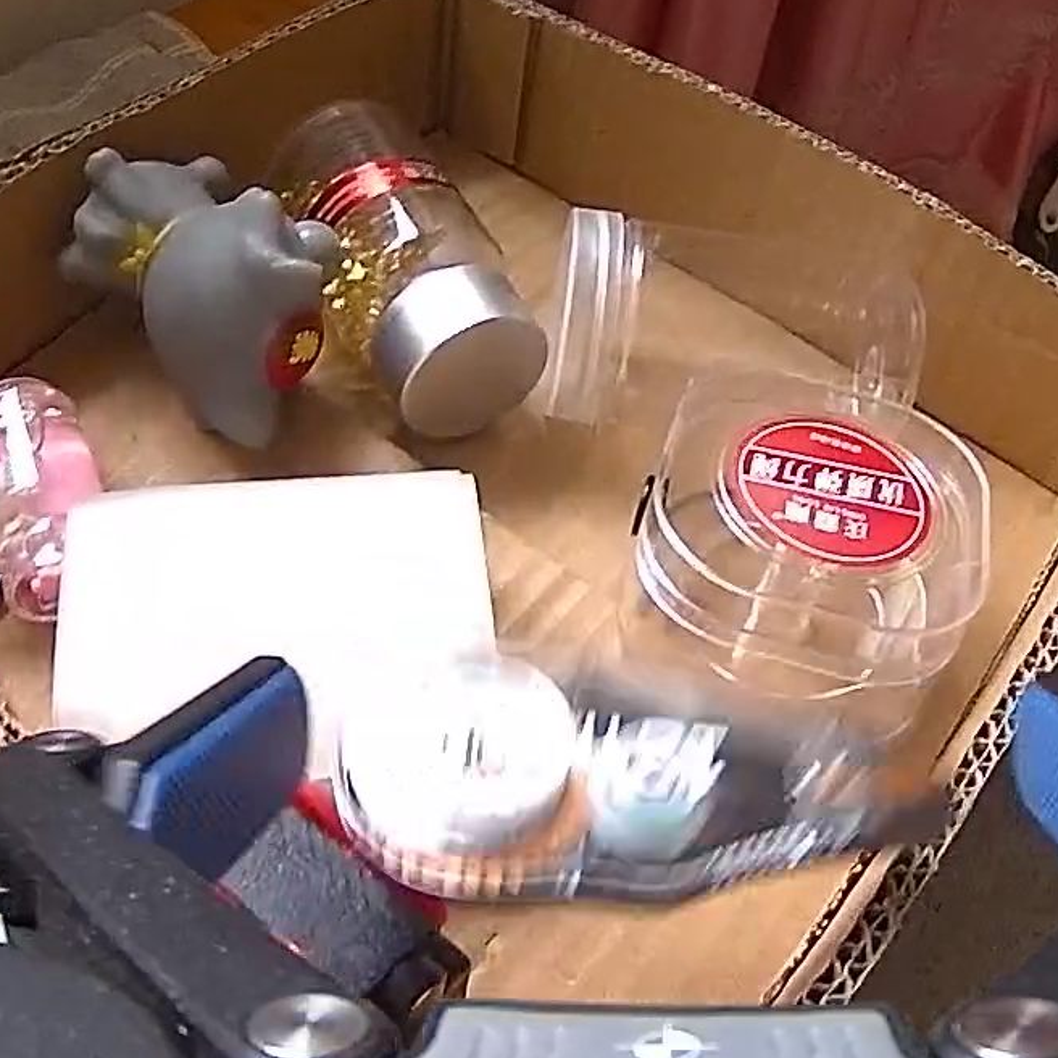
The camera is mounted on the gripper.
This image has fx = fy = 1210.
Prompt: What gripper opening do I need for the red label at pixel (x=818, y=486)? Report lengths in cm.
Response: about 4.6 centimetres

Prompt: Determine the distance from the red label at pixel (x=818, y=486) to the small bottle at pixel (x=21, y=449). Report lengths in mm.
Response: about 174 millimetres

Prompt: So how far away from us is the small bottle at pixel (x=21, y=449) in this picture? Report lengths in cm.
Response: about 23.7 centimetres

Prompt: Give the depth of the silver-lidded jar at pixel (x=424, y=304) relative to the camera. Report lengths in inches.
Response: about 10.7 inches

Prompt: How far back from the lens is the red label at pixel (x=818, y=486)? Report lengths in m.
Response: about 0.252 metres

